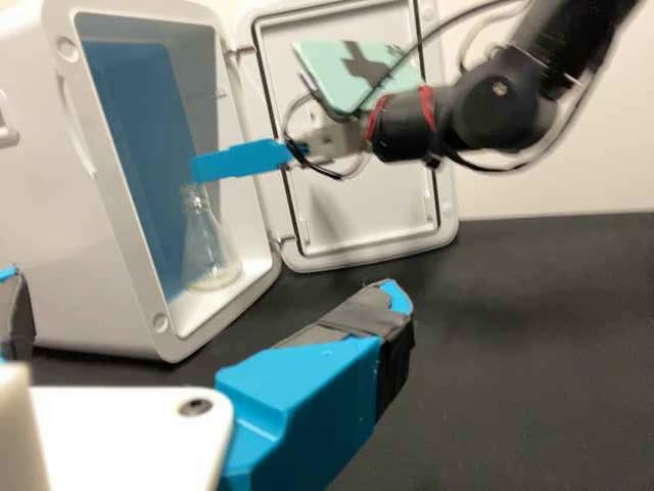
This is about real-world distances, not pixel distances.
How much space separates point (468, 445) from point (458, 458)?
1.4cm

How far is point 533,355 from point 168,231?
52.5 centimetres

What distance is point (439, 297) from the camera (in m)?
0.538

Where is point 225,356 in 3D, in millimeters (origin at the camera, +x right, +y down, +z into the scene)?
(-108, 119, 497)

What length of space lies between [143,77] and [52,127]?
0.843 ft

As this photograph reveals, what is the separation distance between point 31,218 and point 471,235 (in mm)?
579

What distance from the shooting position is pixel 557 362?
15.30 inches

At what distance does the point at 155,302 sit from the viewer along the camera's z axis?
0.465 meters

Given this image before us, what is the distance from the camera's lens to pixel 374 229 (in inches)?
26.50

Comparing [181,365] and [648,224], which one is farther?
[648,224]

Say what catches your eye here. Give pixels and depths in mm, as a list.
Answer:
- incubator (61, 205): 438 mm
- flask (206, 251): 625 mm
- open door (358, 215): 667 mm

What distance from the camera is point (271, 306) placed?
600 millimetres

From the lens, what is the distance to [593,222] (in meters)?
0.677

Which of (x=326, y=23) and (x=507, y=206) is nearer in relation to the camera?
(x=326, y=23)

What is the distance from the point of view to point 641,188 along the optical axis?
678 mm

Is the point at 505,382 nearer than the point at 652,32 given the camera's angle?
Yes

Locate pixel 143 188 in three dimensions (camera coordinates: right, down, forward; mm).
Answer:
(-267, -86, 678)

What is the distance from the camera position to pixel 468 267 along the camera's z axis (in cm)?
60.4
